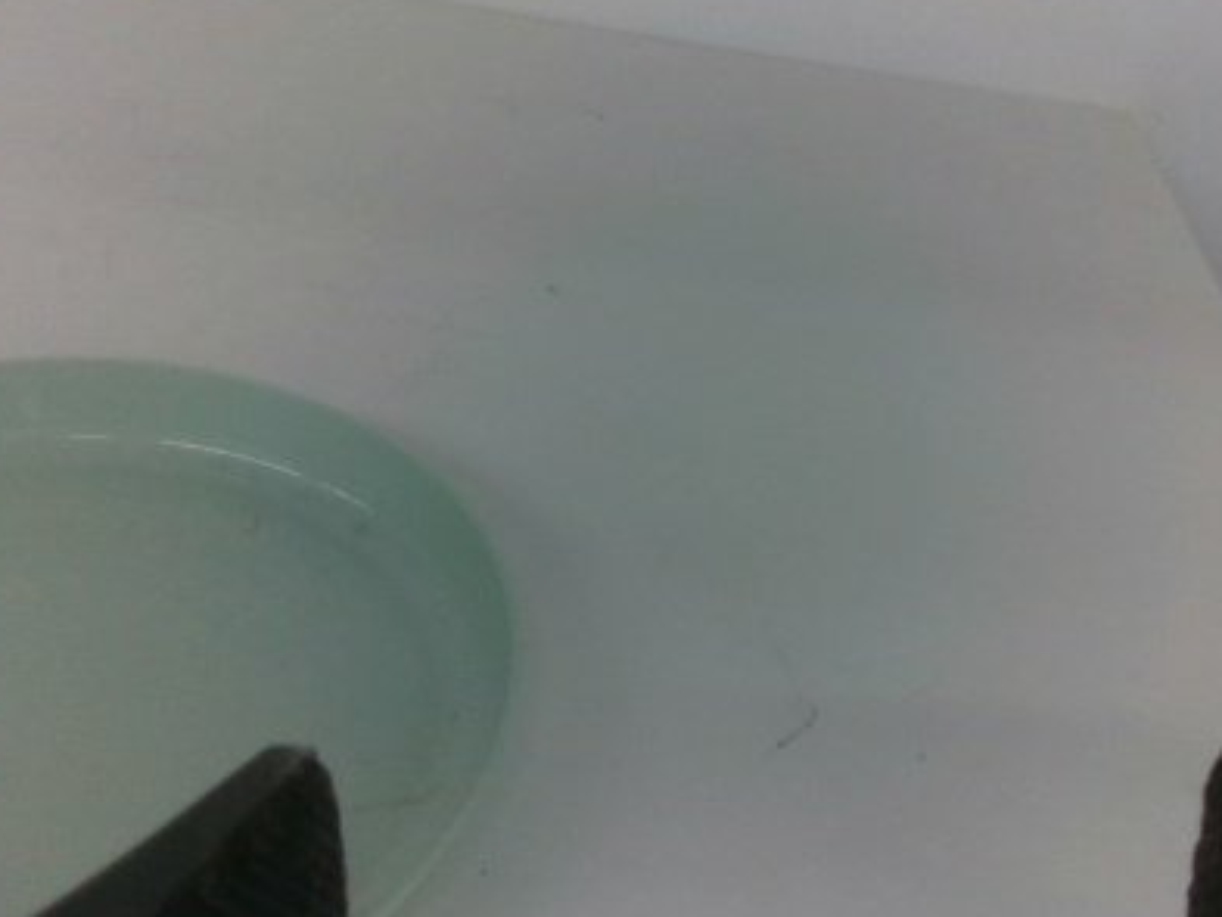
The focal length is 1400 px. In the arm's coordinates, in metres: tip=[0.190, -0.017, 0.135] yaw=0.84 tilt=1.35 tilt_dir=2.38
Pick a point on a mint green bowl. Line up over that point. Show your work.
Mint green bowl: pixel (51, 654)
Spot straight below the gripper: below the image
Offset right in the image ≈ -0.126 m
Offset up in the image ≈ 0.137 m
Image right, in the arm's axes = (cos(yaw), sin(yaw)) = (cos(0.84), sin(0.84)) = (0.667, 0.745)
Image up, in the arm's axes = (-sin(yaw), cos(yaw)) = (-0.745, 0.667)
Move = offset right * image right + offset up * image up = -0.126 * (0.667, 0.745) + 0.137 * (-0.745, 0.667) = (-0.186, -0.002) m
Target = tip + move = (0.190, -0.017) + (-0.186, -0.002) = (0.004, -0.019) m
Distance to move = sqrt((-0.186)^2 + (-0.002)^2) = 0.186 m
Already lined up (within 0.02 m)? 0.186 >= 0.02, so no
